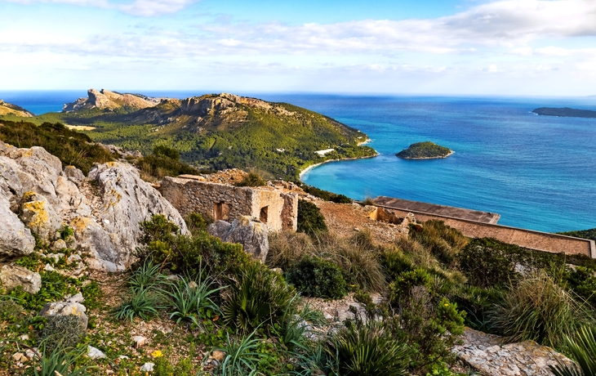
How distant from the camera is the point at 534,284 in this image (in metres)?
5.11

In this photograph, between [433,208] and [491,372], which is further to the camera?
[433,208]

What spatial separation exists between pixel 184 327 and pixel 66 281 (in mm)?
1563

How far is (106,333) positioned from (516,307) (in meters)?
5.07

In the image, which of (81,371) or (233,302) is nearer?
(81,371)

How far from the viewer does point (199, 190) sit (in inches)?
460

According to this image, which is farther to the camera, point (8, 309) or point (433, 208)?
point (433, 208)

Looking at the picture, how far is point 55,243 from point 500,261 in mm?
9708

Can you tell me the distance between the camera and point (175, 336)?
12.1 feet

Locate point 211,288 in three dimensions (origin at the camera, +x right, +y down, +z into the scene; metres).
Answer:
(-1.10, 1.28, 4.64)

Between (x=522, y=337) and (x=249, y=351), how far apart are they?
141 inches

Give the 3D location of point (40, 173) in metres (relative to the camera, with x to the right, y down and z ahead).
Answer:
(-4.33, -0.24, 6.10)

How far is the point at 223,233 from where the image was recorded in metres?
7.94

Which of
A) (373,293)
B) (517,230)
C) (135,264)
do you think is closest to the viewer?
(135,264)

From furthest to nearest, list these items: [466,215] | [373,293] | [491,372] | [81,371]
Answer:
[466,215], [373,293], [491,372], [81,371]

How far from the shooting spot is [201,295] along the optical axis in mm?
4188

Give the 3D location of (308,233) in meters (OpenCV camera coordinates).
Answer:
(0.36, 1.58, 12.62)

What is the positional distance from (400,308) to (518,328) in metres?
1.74

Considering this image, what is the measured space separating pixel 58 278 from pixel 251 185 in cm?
1115

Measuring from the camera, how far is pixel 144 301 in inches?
156

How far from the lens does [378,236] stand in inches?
553

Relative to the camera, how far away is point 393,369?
3201 mm

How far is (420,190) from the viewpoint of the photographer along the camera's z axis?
228ft
